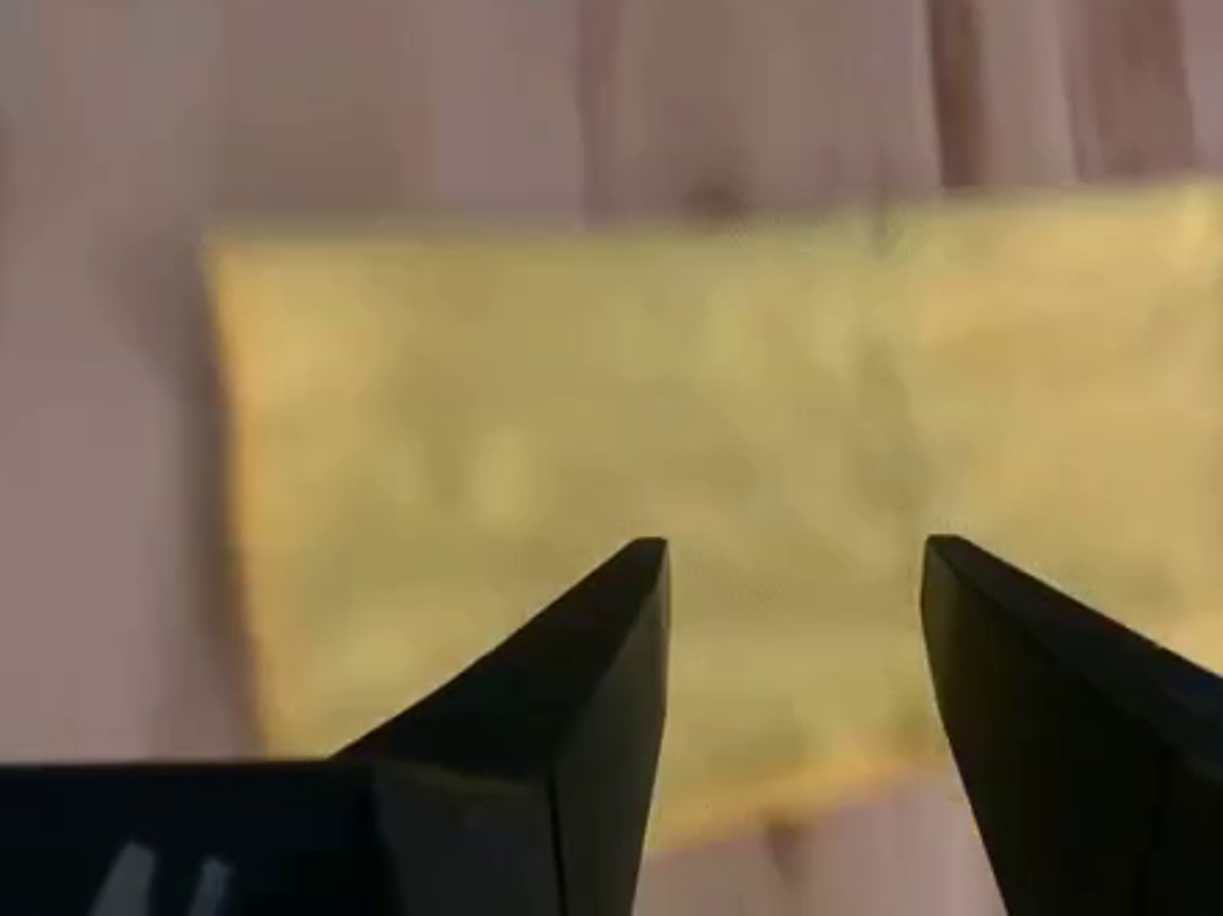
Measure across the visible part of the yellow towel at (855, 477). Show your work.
Actual span ~ 14.0 cm
Opposite edges: (843, 217), (871, 781)
Apparent span = sqrt((871 - 843)**2 + (781 - 217)**2) = 565 px
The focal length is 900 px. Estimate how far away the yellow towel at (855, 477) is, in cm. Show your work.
Distance from the camera = focal length * actual span / apparent span = 900 * 14.0 / 565 = 22.3 cm
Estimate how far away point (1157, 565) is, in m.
0.23
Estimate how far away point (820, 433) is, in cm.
22.1
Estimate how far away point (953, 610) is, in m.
0.09
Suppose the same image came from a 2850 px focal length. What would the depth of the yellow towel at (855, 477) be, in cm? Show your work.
Distance from the camera = focal length * actual span / apparent span = 2850 * 14.0 / 565 = 70.6 cm
